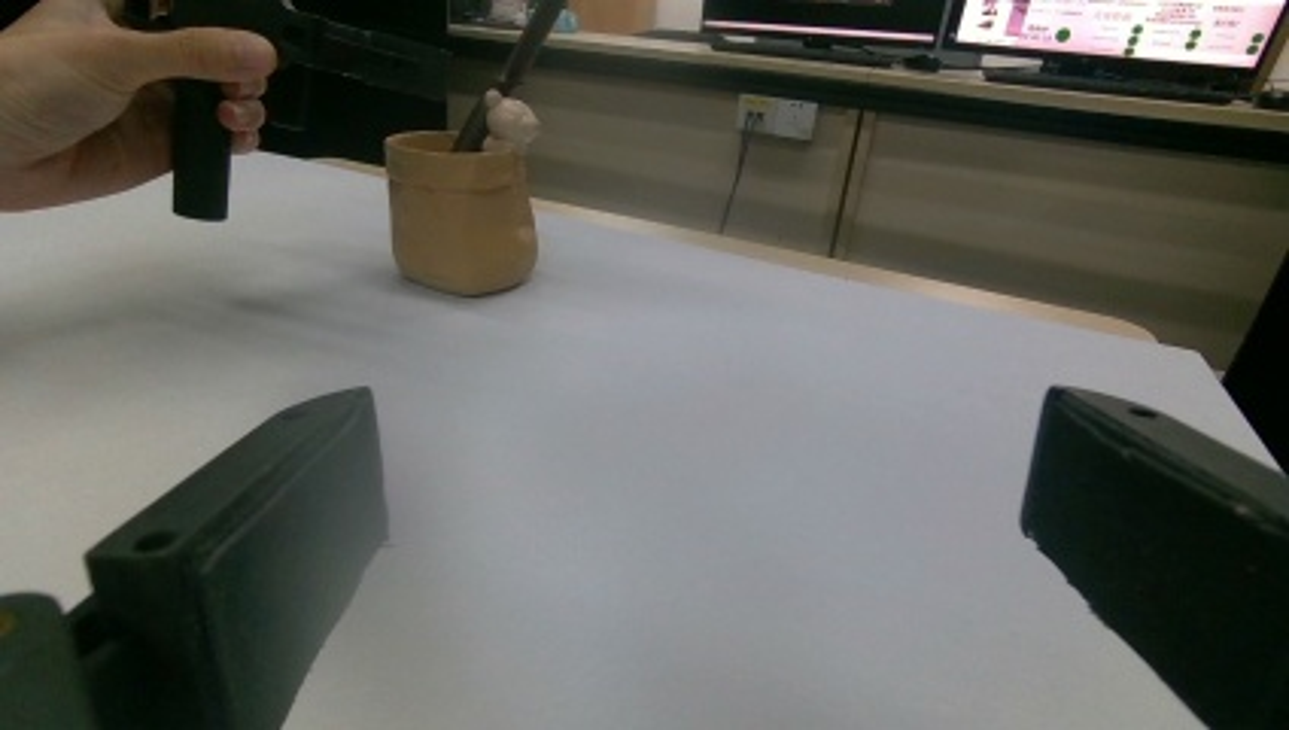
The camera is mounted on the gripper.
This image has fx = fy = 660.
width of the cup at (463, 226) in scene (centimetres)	7.5
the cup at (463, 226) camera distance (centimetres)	35.2
